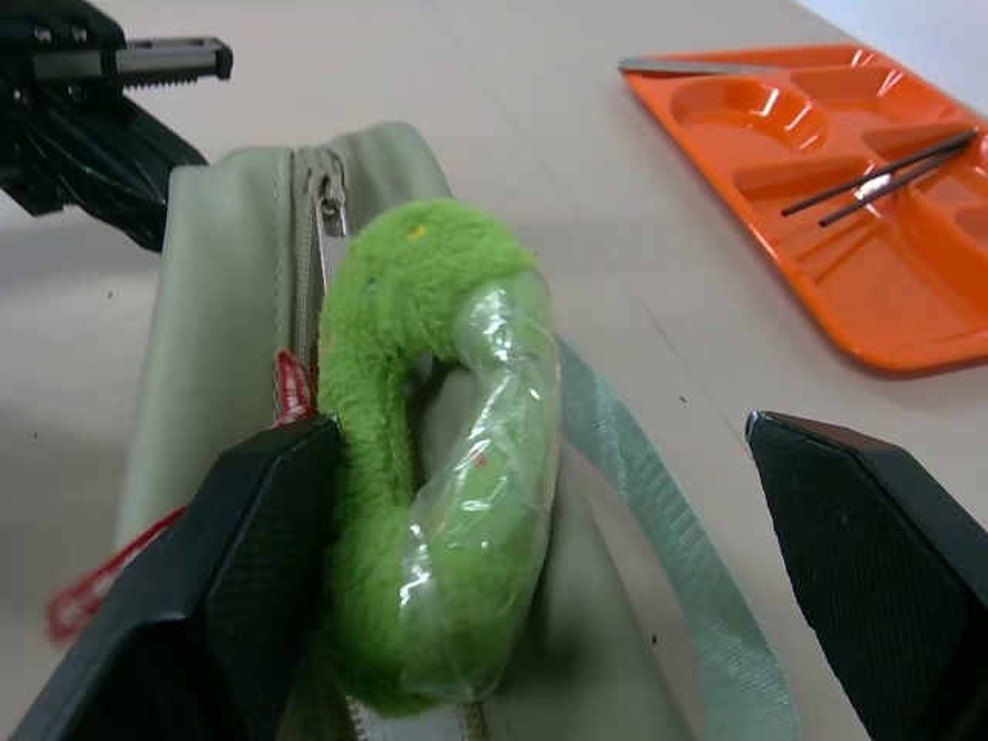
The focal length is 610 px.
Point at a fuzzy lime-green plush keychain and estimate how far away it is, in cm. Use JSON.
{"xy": [434, 567], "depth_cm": 7.8}
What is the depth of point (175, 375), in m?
0.11
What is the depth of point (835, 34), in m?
0.59
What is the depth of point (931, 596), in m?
0.06
